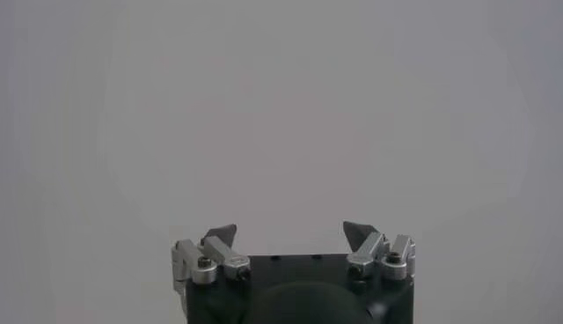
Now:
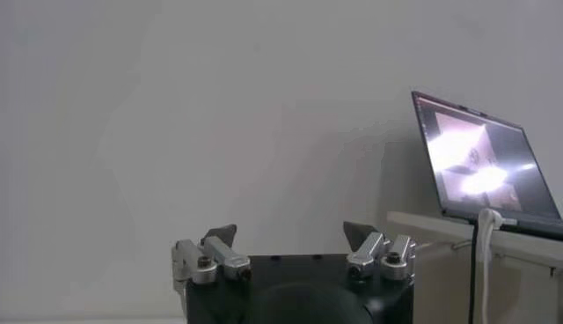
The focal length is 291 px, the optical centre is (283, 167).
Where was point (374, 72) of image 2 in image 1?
[531, 228]
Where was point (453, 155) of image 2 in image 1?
out of view
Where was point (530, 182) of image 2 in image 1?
out of view
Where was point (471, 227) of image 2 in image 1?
out of view
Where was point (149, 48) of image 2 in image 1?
[247, 213]
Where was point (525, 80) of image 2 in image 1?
out of view
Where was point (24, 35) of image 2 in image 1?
[127, 207]
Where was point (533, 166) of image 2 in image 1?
out of view
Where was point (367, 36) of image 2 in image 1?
[514, 181]
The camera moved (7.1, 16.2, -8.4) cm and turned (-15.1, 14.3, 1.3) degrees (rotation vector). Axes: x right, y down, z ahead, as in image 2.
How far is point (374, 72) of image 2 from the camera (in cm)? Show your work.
In image 1: (531, 228)
Lens distortion: small
With the camera's turn undone = (531, 228) rotated by (15.1, -14.3, -1.3) degrees = (423, 143)
Disparity in y = 143 - 72 = 71 px
Pixels from centre = 143 - 167 = -24 px
Depth = (focal length * move down - pixels from centre * move ahead) / disparity = (291 * 16.2 - (-24) * (-8.4)) / 71 = (4714.2 - 201.6) / 71 = 4512.6 / 71 = 63.6 cm
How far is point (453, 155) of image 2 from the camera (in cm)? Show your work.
In image 1: out of view, so can't triangulate
Estimated depth ~ 55.0 cm
